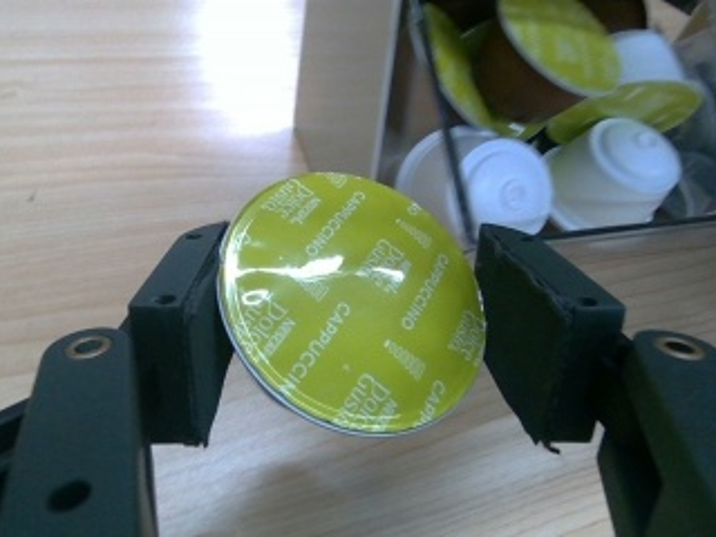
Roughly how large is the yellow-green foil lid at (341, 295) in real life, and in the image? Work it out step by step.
Actual size ≈ 4.8 cm
Endpoints: (250, 204), (454, 408)
Size in the image = √((454 − 250)² + (408 − 204)²) = 288 px
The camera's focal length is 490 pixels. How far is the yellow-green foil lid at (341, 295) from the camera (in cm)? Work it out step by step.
Distance = focal length × actual size / size in the image = 490 × 4.8 / 288 = 8.2 cm
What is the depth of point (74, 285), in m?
0.20
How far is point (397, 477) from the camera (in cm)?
16.8
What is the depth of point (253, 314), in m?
0.07
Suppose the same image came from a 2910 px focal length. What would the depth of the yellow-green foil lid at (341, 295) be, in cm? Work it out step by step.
Distance = focal length × actual size / size in the image = 2910 × 4.8 / 288 = 48.5 cm
